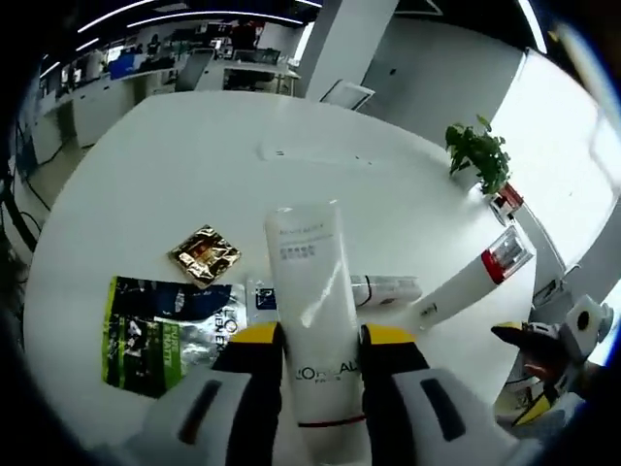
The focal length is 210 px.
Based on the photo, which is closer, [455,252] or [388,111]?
[455,252]

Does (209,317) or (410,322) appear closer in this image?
(209,317)

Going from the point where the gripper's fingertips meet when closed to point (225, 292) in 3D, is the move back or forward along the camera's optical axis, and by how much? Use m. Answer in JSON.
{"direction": "forward", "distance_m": 0.058}

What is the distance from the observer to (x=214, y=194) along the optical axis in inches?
10.38

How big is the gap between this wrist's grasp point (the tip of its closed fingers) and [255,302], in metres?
0.09

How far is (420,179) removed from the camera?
556 mm

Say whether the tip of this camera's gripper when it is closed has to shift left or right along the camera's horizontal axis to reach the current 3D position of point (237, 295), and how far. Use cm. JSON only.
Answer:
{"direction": "left", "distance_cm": 7.4}

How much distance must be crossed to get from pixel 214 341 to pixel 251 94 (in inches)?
34.51

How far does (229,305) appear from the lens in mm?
175

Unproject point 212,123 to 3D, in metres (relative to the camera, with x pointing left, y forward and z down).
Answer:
(0.255, 0.411, -0.269)

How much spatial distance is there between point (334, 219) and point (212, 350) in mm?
150

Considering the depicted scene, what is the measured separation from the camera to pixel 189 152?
1.019ft

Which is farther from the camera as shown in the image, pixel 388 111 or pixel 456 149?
pixel 388 111

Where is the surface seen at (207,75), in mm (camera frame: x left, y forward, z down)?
(1027, 1318, -1498)

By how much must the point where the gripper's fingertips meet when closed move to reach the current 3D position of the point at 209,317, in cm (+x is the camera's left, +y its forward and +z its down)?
(9.5, 3.5, 2.9)

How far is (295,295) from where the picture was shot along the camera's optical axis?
108mm

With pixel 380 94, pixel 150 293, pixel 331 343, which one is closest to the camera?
pixel 331 343

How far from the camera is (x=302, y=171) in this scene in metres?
0.36

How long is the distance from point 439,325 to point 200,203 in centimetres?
37.3

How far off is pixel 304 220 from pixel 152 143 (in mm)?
424

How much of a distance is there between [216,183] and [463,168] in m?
0.92

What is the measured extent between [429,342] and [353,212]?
23.1 cm

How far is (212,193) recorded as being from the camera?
263mm

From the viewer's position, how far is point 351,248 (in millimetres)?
276

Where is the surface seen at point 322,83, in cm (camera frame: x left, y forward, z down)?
(-10.5, 216.4, -195.0)

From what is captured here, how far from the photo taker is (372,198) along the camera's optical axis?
1.236ft

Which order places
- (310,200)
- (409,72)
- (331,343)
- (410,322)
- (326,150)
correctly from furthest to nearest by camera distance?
(409,72) > (326,150) > (310,200) > (410,322) > (331,343)
